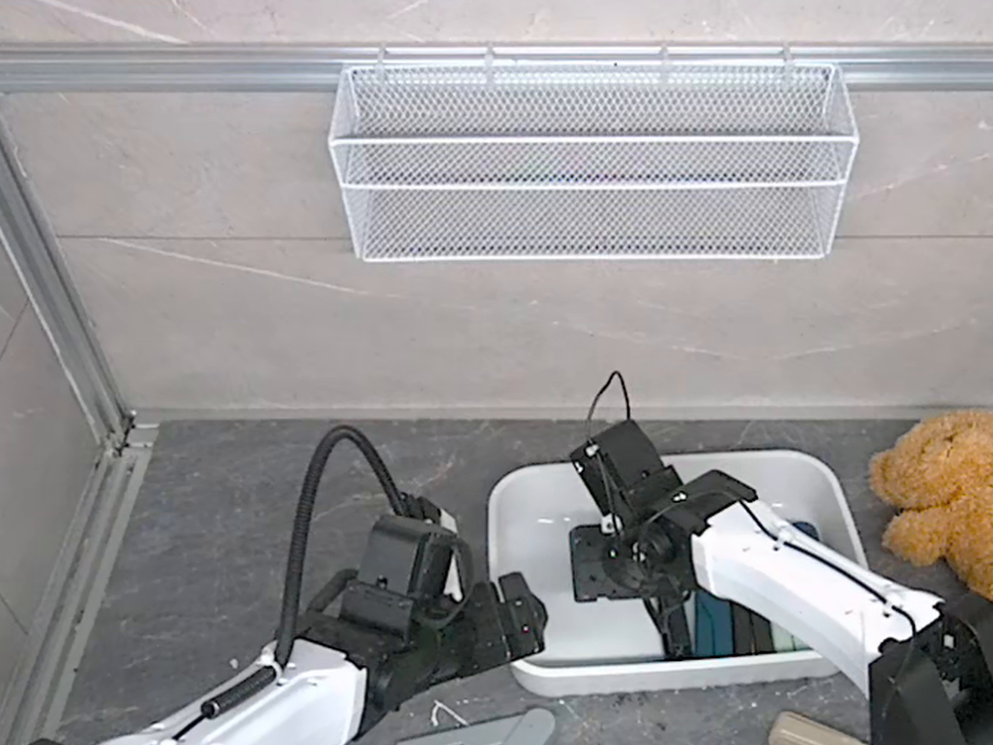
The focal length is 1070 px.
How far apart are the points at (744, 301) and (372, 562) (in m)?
0.594
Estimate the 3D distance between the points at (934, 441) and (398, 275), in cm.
57.4
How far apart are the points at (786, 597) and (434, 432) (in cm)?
62.5
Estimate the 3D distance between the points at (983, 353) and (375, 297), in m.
0.681
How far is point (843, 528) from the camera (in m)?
1.047
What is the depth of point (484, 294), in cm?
114.7
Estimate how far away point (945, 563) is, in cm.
107.5
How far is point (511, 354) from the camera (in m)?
1.197
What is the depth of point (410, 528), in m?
0.725
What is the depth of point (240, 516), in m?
1.146
